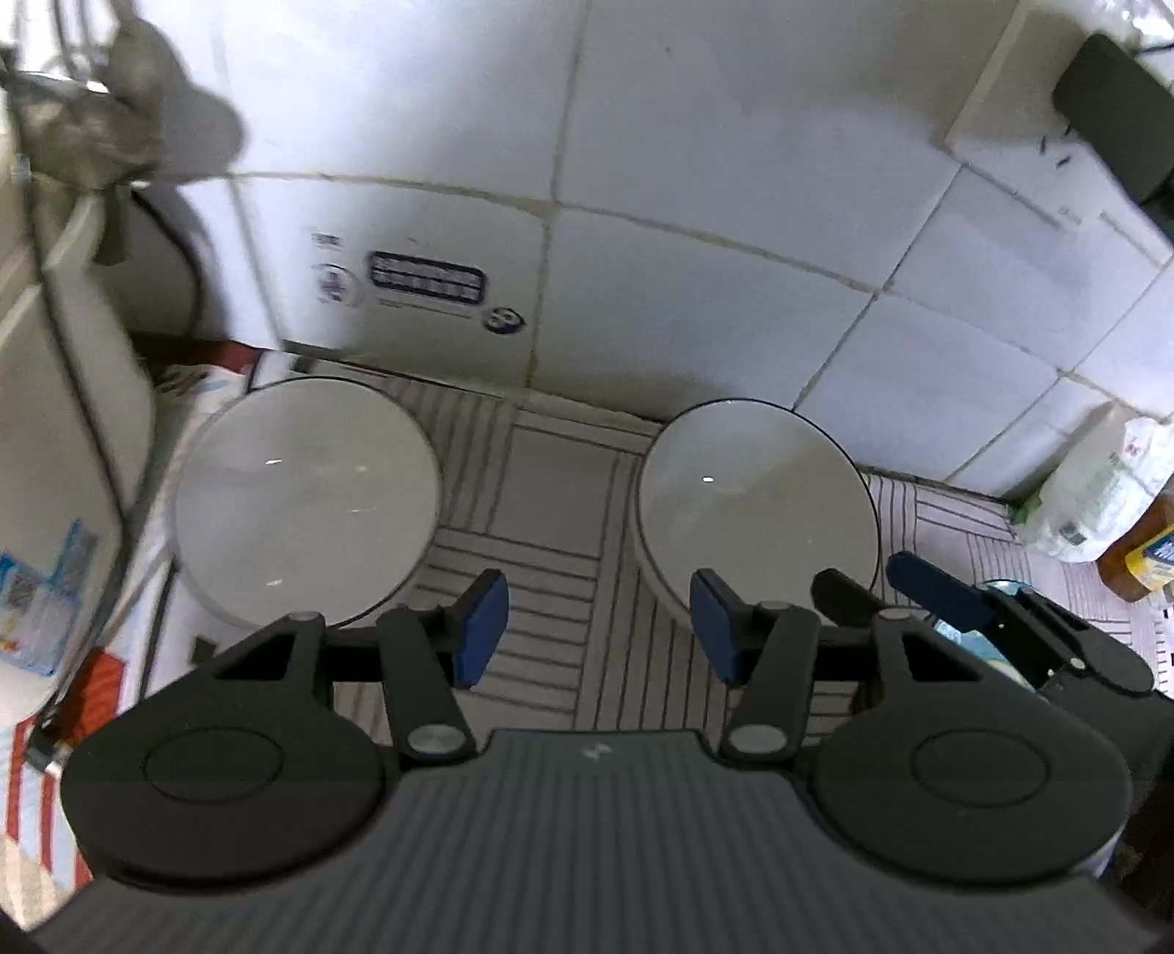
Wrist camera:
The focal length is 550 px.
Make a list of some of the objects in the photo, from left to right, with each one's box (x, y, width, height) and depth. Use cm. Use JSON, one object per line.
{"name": "white round plate", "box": [172, 378, 269, 249], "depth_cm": 22.7}
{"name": "white round plate", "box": [632, 400, 248, 224], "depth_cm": 26.4}

